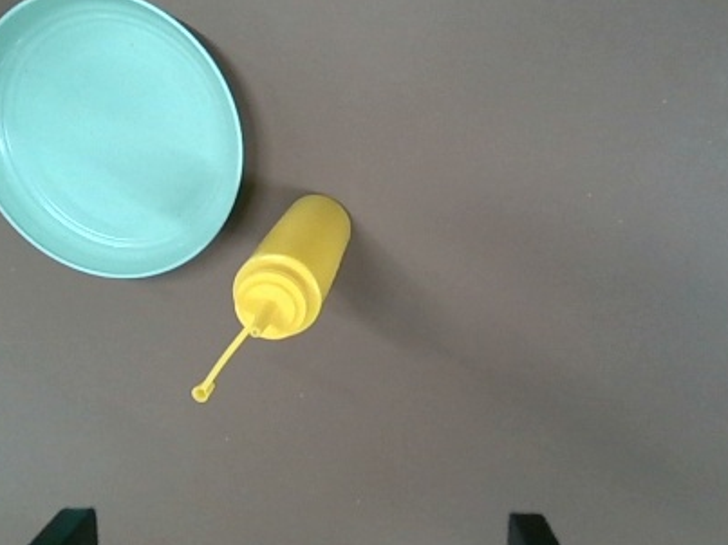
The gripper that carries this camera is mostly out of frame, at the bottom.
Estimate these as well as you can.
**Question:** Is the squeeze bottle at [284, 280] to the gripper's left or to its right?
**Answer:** Left, that's it.

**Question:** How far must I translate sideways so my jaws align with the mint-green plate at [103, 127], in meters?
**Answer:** My estimate is 0.163 meters to the left.

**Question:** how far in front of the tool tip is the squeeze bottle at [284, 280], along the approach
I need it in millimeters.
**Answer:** Around 204 millimeters forward.

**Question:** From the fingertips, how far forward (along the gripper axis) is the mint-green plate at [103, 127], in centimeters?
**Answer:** Still 34.6 centimeters.

